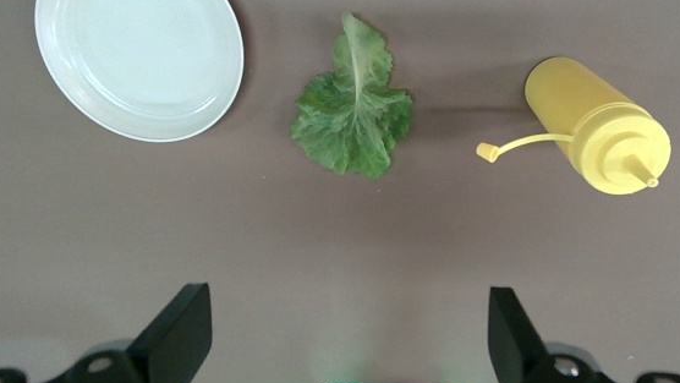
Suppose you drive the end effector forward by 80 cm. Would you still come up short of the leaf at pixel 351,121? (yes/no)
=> No.
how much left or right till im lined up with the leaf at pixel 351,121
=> Left by 2.1 cm.
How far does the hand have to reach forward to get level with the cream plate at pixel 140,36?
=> 32.1 cm.
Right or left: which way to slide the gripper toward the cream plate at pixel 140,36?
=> Left.
